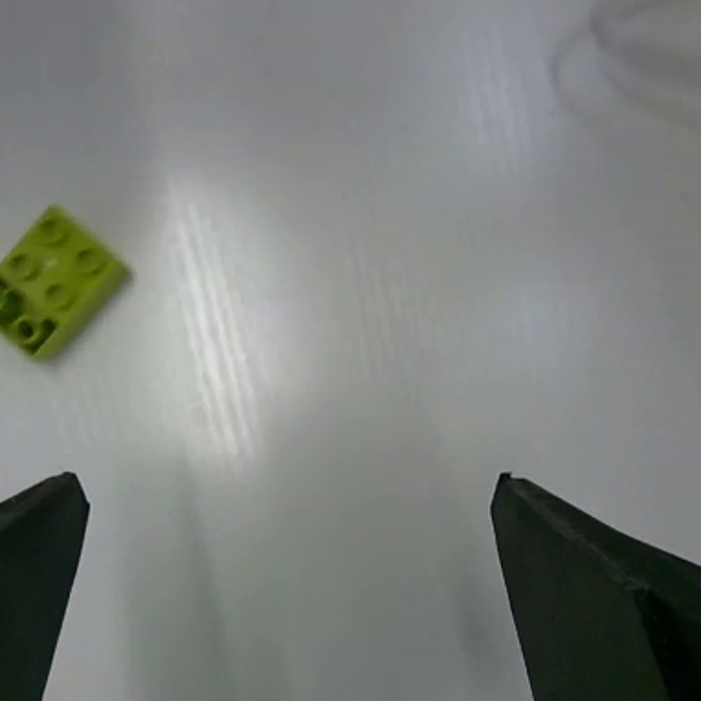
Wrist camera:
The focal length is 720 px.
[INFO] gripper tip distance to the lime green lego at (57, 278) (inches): 5.8
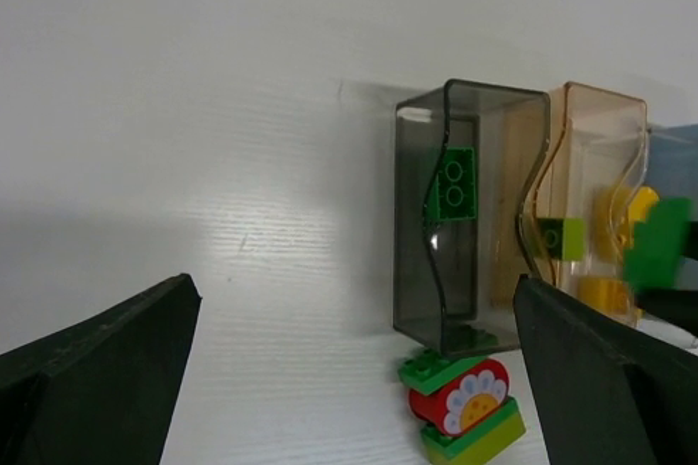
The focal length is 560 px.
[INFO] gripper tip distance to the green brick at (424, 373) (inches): 8.7
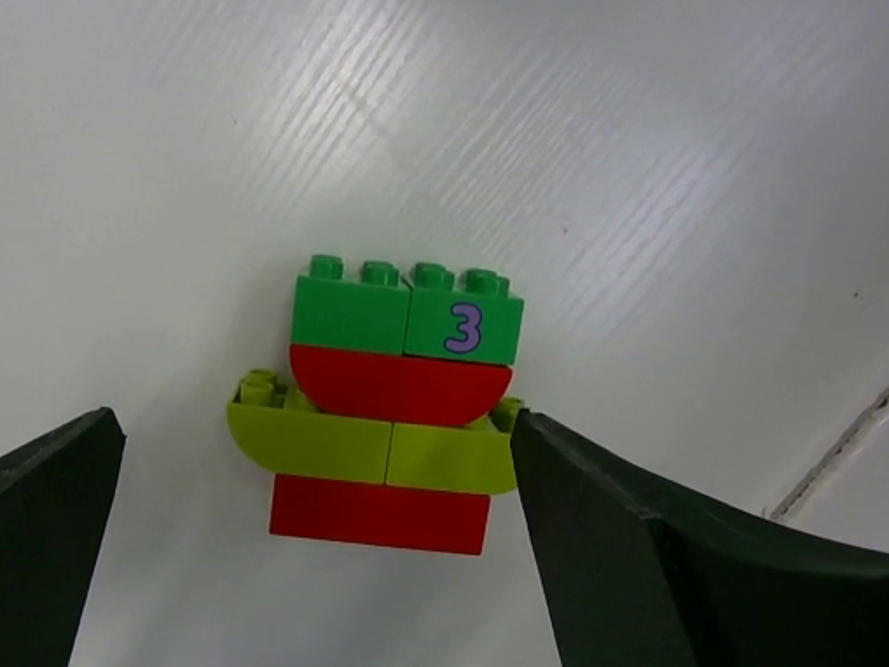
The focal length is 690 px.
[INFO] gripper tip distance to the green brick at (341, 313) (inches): 1.9
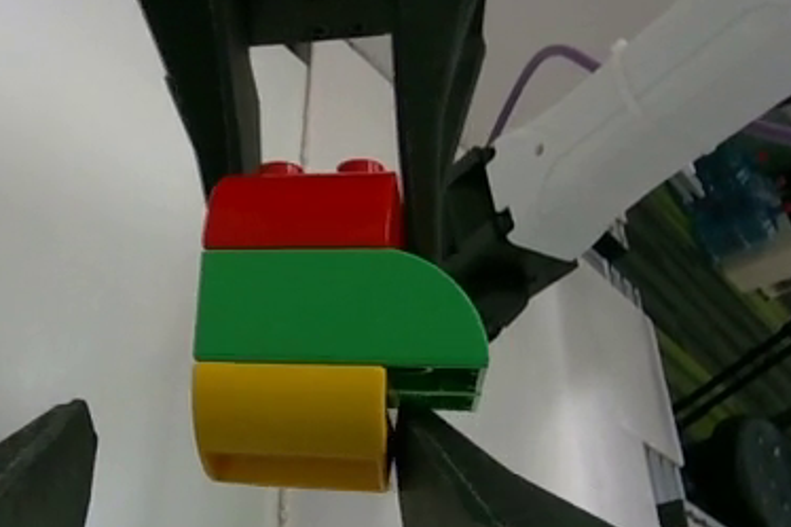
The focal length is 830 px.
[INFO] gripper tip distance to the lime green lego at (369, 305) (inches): 1.3
